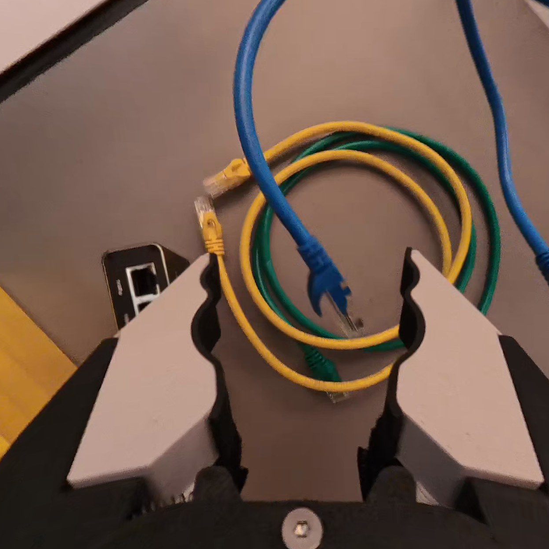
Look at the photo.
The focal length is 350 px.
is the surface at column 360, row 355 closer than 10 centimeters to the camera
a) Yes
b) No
b) No
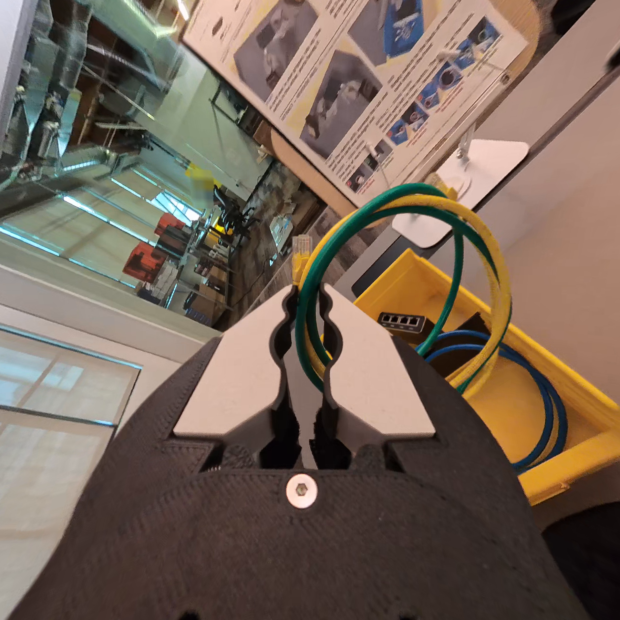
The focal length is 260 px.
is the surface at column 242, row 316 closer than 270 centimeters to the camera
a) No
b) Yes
a) No
